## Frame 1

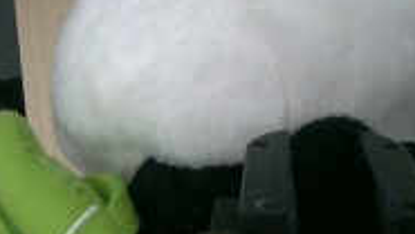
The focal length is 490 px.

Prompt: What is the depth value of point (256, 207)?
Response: 7.7 centimetres

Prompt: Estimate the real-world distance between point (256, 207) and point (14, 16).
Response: 130.2 centimetres

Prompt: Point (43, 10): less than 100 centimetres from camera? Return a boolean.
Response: true

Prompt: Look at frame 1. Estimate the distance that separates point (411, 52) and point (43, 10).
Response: 41.1 centimetres

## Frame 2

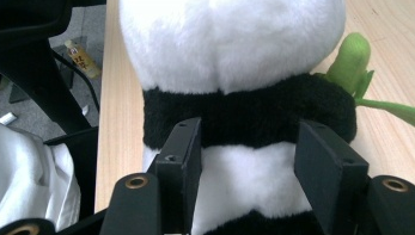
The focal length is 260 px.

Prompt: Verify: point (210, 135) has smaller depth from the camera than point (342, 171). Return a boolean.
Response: false

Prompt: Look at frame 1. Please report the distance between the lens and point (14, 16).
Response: 126.3 centimetres

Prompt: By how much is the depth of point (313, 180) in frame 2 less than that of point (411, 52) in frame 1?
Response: 4.5 centimetres

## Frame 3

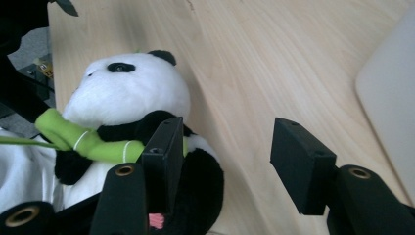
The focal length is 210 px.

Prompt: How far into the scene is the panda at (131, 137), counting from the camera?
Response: 17.9 centimetres

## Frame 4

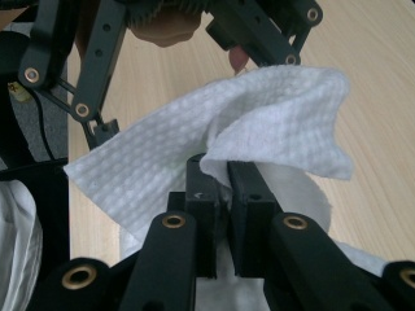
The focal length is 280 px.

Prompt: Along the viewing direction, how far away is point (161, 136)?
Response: 10.0 centimetres

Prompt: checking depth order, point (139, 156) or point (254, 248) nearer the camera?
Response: point (254, 248)

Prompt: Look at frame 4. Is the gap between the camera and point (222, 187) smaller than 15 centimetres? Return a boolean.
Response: true

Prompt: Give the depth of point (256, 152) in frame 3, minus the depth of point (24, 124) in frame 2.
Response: -95.6 centimetres

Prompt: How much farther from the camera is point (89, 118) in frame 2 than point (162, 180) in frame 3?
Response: 109.7 centimetres

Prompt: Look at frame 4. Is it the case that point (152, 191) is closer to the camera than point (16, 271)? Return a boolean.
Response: true

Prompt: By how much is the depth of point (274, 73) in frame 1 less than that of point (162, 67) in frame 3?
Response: 10.6 centimetres

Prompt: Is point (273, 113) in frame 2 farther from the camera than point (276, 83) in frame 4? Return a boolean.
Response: true

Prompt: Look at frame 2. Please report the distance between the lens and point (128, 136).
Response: 28.0 centimetres

